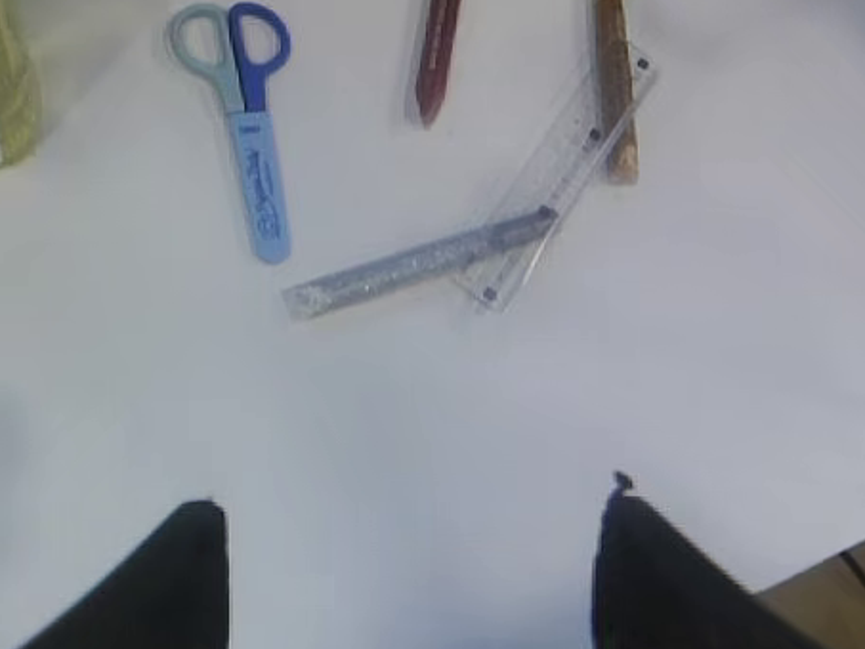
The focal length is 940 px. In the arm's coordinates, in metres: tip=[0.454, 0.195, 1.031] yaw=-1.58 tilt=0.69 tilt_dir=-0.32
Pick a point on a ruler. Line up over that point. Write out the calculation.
Ruler: at (491, 258)
Spot straight below the gripper: (235, 581)
Offset right in the picture ≈ 0.108 m
Offset up in the picture ≈ 0.142 m
Picture right, in the arm's axes = (cos(yaw), sin(yaw)) = (cos(-1.58), sin(-1.58)) = (-0.009, -1.000)
Picture up, in the arm's axes = (-sin(yaw), cos(yaw)) = (1.000, -0.009)
Move = offset right × picture right + offset up × picture up = 0.108 × (-0.009, -1.000) + 0.142 × (1.000, -0.009) = (0.141, -0.109) m
Target = tip + move = (0.454, 0.195) + (0.141, -0.109) = (0.595, 0.086) m
Distance to move = √(0.141² + (-0.109)²) = 0.178 m
Lined up before the move (within 0.02 m)? 0.178 ≥ 0.02, so no
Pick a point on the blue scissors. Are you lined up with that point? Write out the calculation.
Blue scissors: at (239, 81)
Spot straight below the gripper: (235, 581)
Offset right in the picture ≈ -0.010 m
Offset up in the picture ≈ 0.215 m
Picture right, in the arm's axes = (cos(yaw), sin(yaw)) = (cos(-1.58), sin(-1.58)) = (-0.009, -1.000)
Picture up, in the arm's axes = (-sin(yaw), cos(yaw)) = (1.000, -0.009)
Move = offset right × picture right + offset up × picture up = -0.010 × (-0.009, -1.000) + 0.215 × (1.000, -0.009) = (0.215, 0.008) m
Target = tip + move = (0.454, 0.195) + (0.215, 0.008) = (0.669, 0.203) m
Distance to move = √(0.215² + 0.008²) = 0.215 m
Lined up (within 0.02 m)? 0.215 ≥ 0.02, so no
